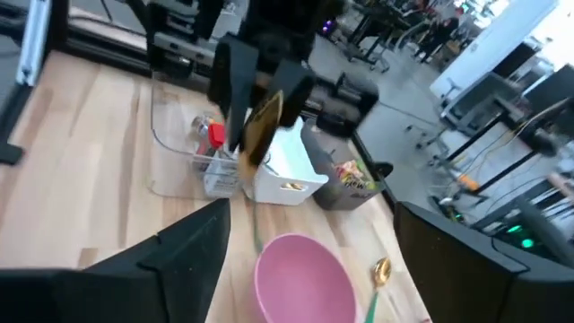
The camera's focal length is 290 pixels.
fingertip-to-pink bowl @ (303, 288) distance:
13.9 inches
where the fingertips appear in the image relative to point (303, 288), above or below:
above
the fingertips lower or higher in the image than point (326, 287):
higher
